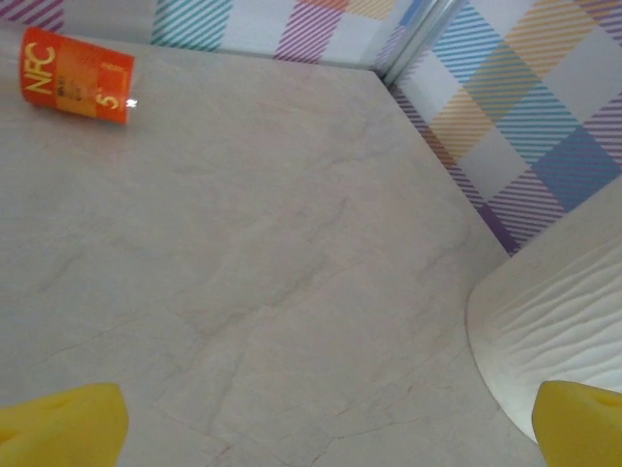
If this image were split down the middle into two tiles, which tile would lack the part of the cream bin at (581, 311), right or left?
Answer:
left
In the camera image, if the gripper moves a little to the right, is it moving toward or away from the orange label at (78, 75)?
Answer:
away from
